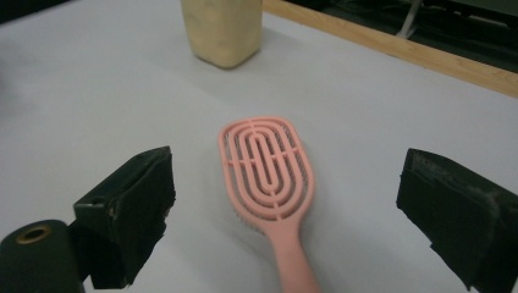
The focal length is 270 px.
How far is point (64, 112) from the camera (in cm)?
31.5
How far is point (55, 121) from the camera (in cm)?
30.5
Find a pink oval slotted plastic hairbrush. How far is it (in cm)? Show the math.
Location: (266, 167)
Edges: (240, 214), (310, 199)
Span in the image = √((310 - 240)² + (214 - 199)²) = 72 px
Physical span ≈ 5.6 cm
Distance = focal length · physical span / span in the image = 270 · 5.6 / 72 = 21.0 cm
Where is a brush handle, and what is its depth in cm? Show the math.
Location: (296, 272)
Edges: (277, 266), (306, 259)
Span in the image = √((306 - 277)² + (266 - 259)²) = 30 px
Physical span ≈ 2.1 cm
Distance = focal length · physical span / span in the image = 270 · 2.1 / 30 = 18.9 cm
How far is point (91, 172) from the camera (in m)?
0.261
